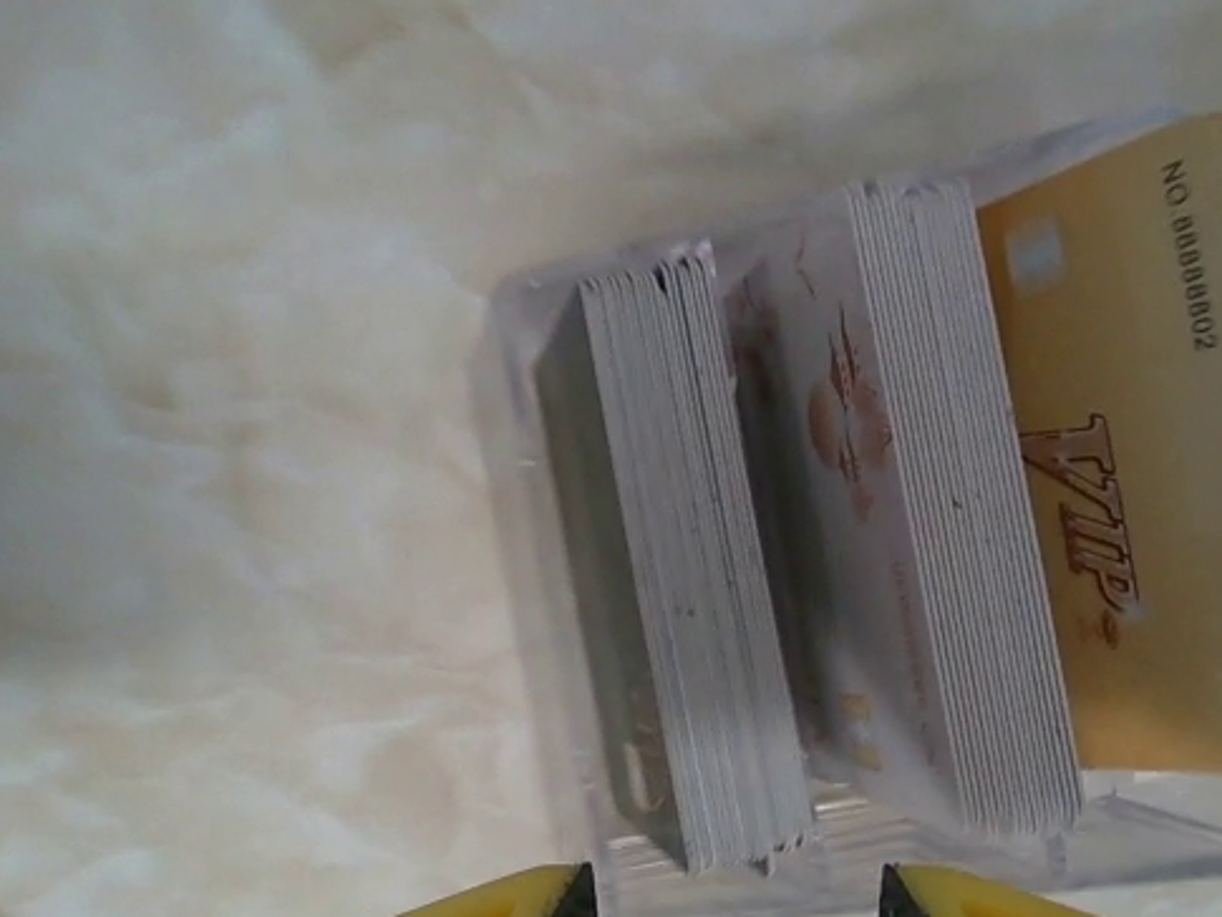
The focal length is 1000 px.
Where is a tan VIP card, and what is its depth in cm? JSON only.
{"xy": [1175, 454], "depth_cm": 13.0}
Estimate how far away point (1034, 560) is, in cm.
12.8
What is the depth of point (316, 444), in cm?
19.9
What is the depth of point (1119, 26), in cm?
19.3
